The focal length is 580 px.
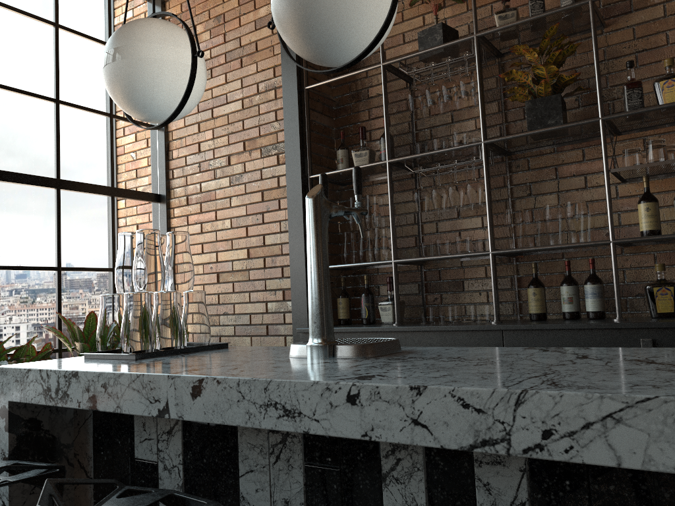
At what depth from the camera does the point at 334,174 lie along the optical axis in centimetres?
364

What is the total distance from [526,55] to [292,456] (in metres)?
2.38

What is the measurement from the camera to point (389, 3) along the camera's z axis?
4.83 ft

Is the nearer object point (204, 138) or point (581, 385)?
point (581, 385)

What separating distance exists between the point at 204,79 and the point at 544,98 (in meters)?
1.74

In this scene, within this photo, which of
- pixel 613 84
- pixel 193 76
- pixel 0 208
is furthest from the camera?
pixel 0 208

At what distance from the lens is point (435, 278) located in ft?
11.6

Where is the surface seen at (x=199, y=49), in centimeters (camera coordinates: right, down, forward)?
(-43, -64, 184)

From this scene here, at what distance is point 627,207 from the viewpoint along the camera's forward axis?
9.67 ft

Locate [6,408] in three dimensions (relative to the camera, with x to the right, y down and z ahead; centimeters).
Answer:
(-99, 47, 175)

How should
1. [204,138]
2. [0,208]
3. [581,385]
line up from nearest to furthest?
[581,385] → [0,208] → [204,138]

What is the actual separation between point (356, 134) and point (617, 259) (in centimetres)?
181

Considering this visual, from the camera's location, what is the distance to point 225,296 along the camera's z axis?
395 cm

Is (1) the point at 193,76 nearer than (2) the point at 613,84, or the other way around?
(1) the point at 193,76

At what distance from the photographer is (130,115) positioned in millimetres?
1949

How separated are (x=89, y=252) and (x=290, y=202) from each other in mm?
1383

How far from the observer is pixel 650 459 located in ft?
2.59

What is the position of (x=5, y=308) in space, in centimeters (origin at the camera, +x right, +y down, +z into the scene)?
(-191, 32, 337)

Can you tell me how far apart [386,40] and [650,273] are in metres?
2.11

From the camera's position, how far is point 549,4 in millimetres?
3210

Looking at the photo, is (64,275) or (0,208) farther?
(64,275)

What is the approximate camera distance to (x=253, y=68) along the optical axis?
389 centimetres

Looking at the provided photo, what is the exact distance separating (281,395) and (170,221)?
3378 millimetres
